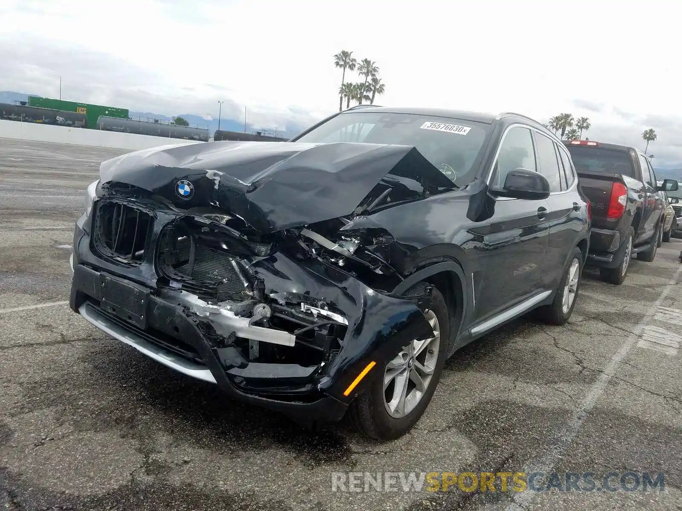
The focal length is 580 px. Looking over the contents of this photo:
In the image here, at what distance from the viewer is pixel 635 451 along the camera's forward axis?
10.9ft

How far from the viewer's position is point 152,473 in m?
2.58

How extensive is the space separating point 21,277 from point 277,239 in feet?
12.6

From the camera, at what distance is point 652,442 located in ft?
11.4

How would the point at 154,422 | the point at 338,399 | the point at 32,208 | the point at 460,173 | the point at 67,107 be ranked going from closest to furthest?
the point at 338,399 → the point at 154,422 → the point at 460,173 → the point at 32,208 → the point at 67,107

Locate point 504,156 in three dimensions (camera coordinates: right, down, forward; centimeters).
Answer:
(116, -70, 410)

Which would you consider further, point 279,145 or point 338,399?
point 279,145

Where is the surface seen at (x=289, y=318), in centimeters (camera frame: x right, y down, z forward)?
(-23, 28, 255)

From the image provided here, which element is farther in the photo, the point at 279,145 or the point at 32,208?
the point at 32,208

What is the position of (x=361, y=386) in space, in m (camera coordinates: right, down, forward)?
(0.09, 0.59, 2.61)

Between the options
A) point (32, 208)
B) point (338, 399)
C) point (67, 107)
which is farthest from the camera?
point (67, 107)

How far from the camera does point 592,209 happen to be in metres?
7.68

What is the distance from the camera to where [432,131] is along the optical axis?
4176 mm

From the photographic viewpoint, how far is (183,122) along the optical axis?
7431 centimetres

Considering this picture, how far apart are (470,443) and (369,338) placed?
1.08 meters

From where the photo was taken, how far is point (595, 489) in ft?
9.49

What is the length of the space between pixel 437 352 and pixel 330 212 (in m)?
1.14

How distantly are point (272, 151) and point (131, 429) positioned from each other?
1.64 m

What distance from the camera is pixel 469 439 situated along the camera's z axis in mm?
3252

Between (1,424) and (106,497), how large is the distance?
2.87 ft

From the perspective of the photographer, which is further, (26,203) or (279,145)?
(26,203)

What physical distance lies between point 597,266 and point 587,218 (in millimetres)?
2414

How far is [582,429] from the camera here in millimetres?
3547
